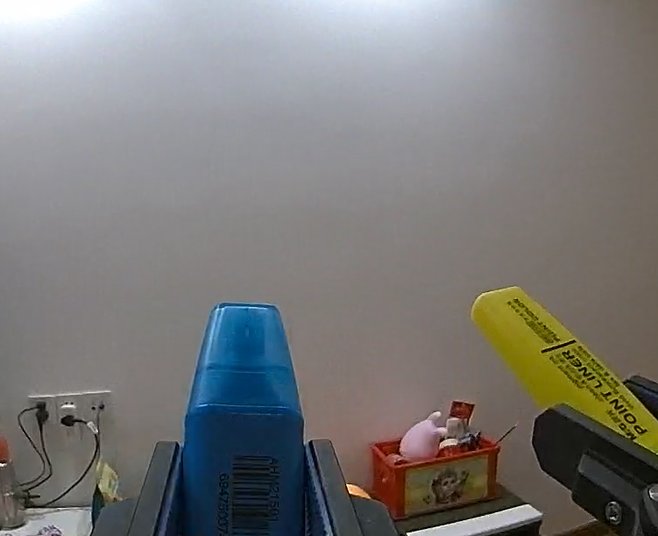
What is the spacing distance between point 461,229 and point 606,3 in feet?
4.202

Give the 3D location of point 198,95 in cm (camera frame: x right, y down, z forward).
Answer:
(-35.8, -50.0, 146.1)

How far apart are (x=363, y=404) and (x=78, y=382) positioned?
32.05 inches

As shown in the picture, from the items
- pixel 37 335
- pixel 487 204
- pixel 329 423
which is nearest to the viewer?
pixel 37 335

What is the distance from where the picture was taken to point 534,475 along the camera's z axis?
1.661 metres

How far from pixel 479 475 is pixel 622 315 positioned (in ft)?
2.828

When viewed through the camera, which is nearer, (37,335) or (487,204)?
(37,335)

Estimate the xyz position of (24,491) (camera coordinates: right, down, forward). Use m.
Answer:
(-0.852, 0.633, 1.263)

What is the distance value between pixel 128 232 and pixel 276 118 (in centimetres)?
52.9

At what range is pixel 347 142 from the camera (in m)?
1.551

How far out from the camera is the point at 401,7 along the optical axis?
5.322 feet

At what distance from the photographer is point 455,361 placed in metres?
1.600

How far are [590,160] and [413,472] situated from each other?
1.239 meters

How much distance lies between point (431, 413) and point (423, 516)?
340 mm

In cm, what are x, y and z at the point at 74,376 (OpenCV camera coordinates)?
(-69.5, 29.5, 134.8)

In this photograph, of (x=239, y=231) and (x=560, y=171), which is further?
(x=560, y=171)

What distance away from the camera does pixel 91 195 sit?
138.1 cm

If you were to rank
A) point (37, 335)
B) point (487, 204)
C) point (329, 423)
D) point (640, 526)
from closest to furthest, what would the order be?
point (640, 526), point (37, 335), point (329, 423), point (487, 204)

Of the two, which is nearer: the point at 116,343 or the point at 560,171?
the point at 116,343

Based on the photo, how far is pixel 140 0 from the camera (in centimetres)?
143.7

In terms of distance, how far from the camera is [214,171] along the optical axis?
146.1cm

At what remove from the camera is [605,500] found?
0.095 metres

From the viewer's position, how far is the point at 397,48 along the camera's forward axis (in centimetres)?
160.7
